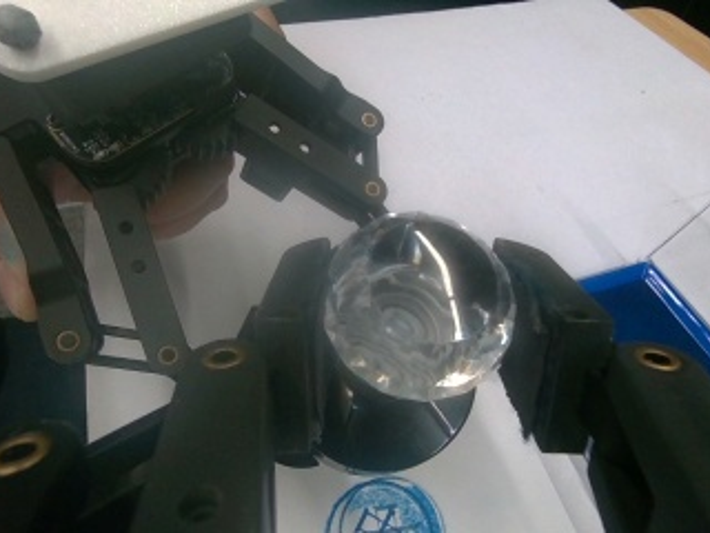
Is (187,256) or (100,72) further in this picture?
(187,256)

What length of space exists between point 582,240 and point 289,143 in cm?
20.3

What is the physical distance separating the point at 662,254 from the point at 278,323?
273 mm

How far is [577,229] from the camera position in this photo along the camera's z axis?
0.28m

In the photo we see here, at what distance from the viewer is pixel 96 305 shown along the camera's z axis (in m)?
0.23

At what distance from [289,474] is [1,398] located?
0.544ft

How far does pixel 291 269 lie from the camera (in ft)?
0.30

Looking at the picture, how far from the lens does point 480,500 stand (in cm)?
18.6

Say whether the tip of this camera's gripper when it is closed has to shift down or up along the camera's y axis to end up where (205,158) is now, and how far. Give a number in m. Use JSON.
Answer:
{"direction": "up", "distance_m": 0.039}

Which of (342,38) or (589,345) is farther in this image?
(342,38)

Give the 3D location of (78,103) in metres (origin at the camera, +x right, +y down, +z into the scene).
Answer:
(-0.062, -0.037, 0.111)

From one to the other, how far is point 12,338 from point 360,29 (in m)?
0.34

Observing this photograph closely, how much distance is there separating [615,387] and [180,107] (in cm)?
11.4

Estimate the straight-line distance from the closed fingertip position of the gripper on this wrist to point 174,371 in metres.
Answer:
0.06

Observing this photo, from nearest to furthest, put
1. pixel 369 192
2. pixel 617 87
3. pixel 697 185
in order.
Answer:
1. pixel 369 192
2. pixel 697 185
3. pixel 617 87

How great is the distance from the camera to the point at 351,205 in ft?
0.49

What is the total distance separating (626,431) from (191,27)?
3.53 inches

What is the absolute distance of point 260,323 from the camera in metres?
0.08

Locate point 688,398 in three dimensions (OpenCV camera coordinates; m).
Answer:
(0.043, 0.017, 0.060)

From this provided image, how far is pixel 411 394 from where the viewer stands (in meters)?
0.07

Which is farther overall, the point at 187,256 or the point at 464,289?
the point at 187,256

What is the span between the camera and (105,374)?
21.3 centimetres

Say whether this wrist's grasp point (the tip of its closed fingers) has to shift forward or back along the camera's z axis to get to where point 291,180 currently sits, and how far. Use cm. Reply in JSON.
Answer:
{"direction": "forward", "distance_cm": 4.2}

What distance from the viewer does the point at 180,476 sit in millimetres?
52

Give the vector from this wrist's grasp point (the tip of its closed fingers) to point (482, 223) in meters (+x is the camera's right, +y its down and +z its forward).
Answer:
(0.062, -0.032, 0.167)

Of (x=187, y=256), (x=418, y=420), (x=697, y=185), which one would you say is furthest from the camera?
(x=697, y=185)

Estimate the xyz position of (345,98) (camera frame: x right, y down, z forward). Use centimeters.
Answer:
(-0.3, -5.1, 14.6)
